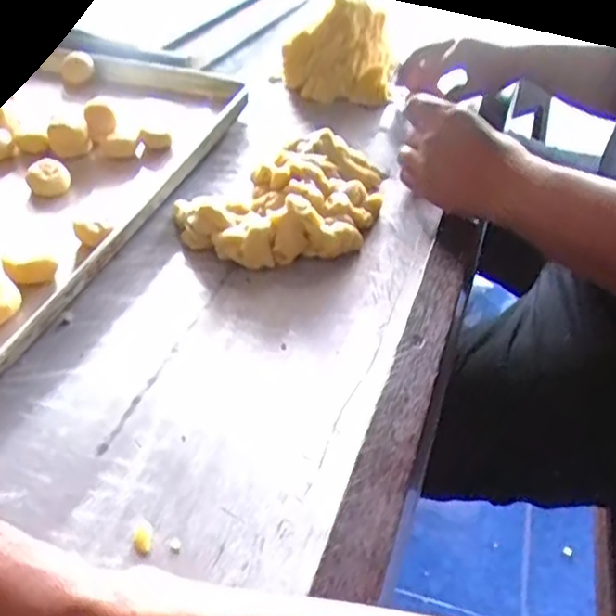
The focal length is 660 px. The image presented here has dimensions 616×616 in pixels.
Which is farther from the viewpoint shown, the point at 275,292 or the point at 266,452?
the point at 275,292

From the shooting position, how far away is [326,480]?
39.6 centimetres

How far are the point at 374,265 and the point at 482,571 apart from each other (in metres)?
0.72

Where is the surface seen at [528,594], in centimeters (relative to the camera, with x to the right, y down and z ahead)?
(35.0, 45.5, 105.5)

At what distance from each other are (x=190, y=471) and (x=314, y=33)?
1.861 feet

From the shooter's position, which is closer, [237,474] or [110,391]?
[237,474]

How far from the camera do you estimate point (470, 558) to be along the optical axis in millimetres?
1147

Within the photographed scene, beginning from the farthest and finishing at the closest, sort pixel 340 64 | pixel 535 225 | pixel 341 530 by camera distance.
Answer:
pixel 340 64, pixel 535 225, pixel 341 530

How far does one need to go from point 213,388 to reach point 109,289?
0.460ft

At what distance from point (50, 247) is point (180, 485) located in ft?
0.88

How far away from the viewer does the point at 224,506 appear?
0.38 metres

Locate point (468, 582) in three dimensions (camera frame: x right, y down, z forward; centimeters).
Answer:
(25.7, 43.7, 105.6)

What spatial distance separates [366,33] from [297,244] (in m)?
0.36

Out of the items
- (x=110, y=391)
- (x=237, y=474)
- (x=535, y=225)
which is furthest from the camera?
(x=535, y=225)

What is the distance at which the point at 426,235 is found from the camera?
588mm

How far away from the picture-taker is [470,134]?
1.954ft

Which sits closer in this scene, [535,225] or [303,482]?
[303,482]

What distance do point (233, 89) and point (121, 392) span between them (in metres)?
0.46

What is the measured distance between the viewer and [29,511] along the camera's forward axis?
37.5 centimetres

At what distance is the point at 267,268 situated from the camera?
54.8cm

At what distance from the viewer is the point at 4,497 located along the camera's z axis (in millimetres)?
380

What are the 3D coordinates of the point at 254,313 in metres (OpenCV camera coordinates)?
(-0.041, 0.004, 0.509)

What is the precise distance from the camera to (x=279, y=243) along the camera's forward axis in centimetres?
54.6
